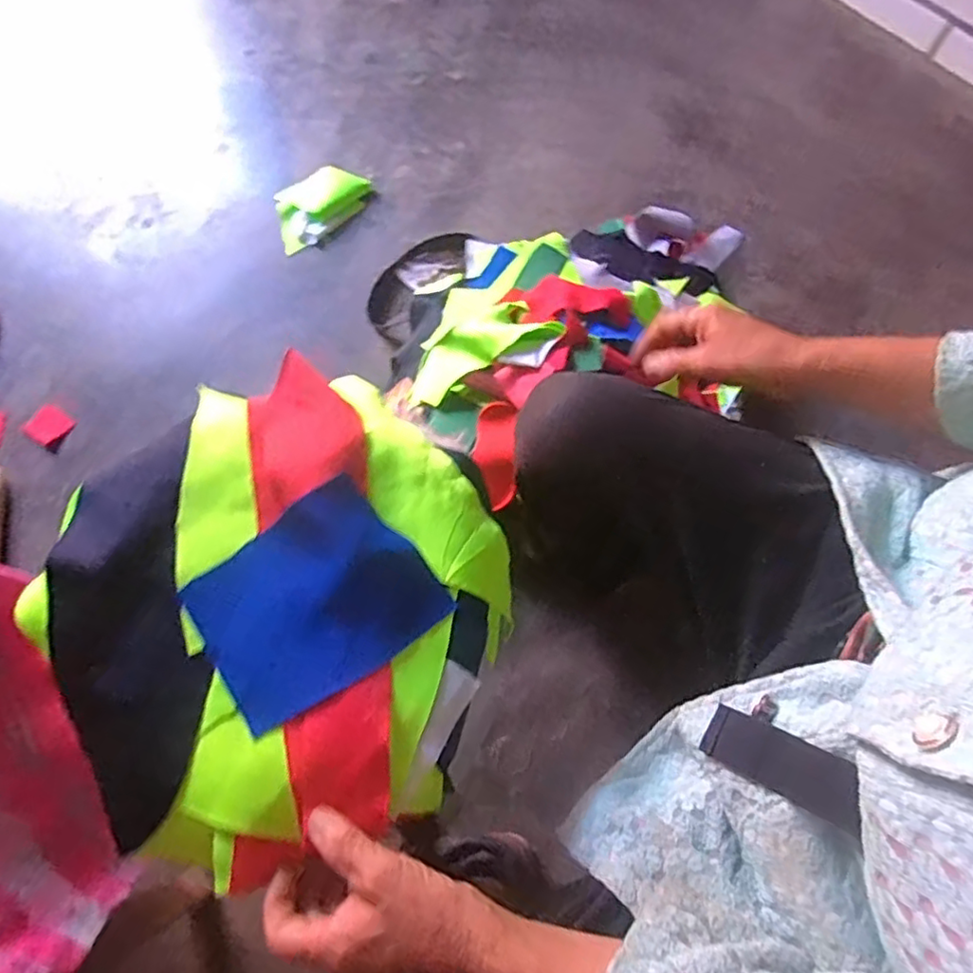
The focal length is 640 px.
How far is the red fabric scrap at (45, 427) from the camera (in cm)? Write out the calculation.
Edge pixels: (63, 410), (34, 443)
Physical size: about 6.4 cm
Size in the image = sqrt((63 - 34)^2 + (443 - 410)^2) = 44 px
Depth = focal length * physical size / size in the image = 640 * 6.4 / 44 = 93.1 cm
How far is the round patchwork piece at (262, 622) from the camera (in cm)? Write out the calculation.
Edge pixels: (72, 726), (504, 532)
Physical size: about 32.5 cm
Size in the image = sqrt((504 - 72)^2 + (726 - 532)^2) = 474 px
Depth = focal length * physical size / size in the image = 640 * 32.5 / 474 = 43.9 cm
